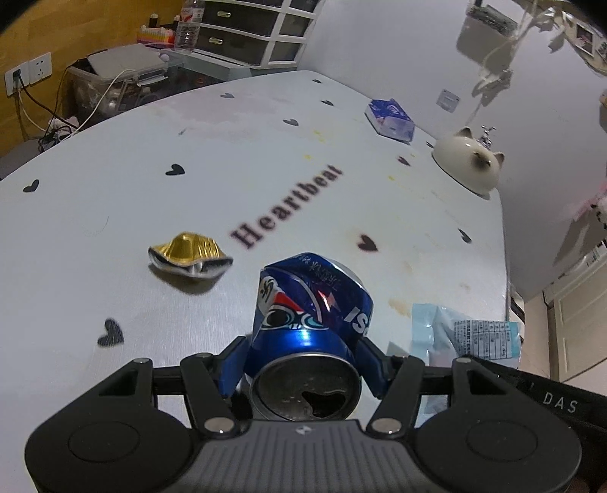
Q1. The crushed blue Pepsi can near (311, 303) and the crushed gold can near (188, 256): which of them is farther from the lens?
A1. The crushed gold can

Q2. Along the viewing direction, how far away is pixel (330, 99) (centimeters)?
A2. 60.1cm

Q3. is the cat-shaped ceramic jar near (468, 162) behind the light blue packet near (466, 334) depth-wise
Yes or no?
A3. Yes

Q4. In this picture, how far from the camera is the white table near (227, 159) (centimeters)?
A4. 34.7cm

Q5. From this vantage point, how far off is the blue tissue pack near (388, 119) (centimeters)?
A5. 53.1cm

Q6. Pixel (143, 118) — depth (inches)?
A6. 14.0in

